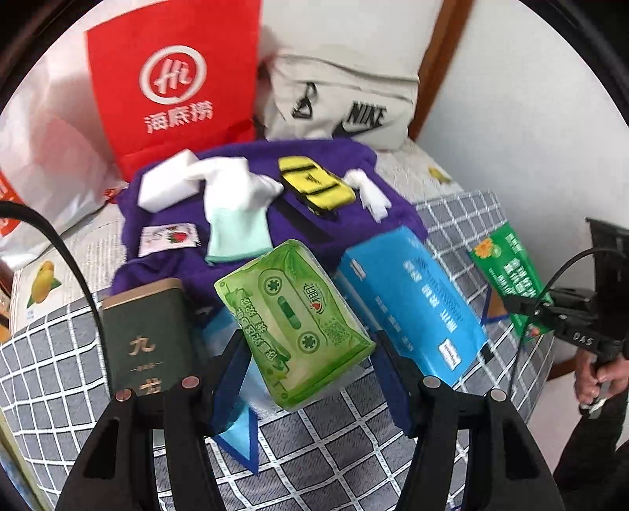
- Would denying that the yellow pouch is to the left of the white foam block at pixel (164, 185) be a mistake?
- no
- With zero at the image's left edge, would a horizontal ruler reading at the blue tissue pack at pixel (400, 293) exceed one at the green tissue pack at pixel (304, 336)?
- yes
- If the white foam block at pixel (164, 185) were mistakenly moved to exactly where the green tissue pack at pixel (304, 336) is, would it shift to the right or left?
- right
